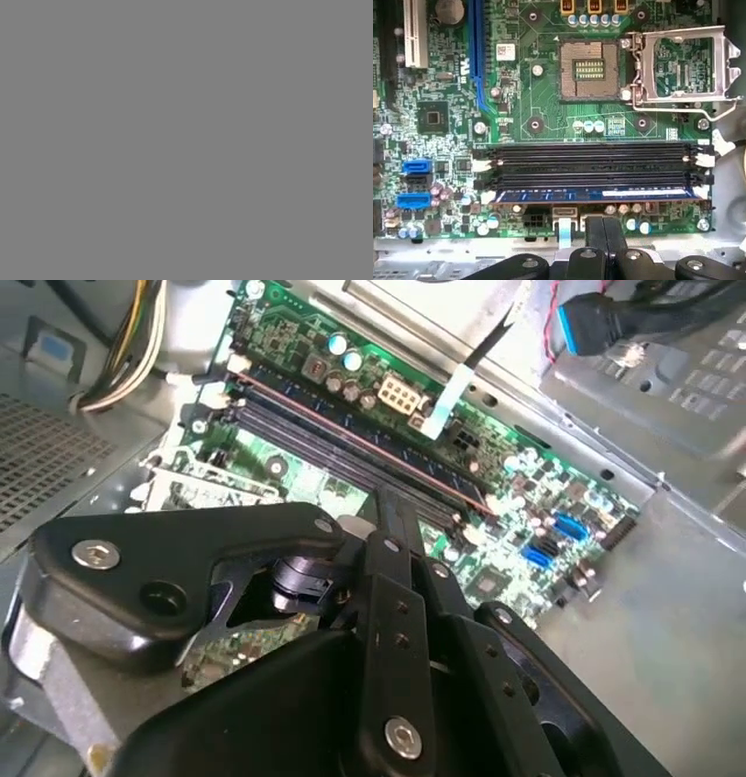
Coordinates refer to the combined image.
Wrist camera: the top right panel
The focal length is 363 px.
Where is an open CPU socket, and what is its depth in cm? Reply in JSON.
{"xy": [587, 71], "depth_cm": 25.1}
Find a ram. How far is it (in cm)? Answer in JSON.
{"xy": [586, 193], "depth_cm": 23.9}
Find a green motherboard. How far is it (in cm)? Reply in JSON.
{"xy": [513, 12], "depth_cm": 24.9}
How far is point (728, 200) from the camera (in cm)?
26.7
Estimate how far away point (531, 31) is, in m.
0.250
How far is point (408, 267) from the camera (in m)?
0.256
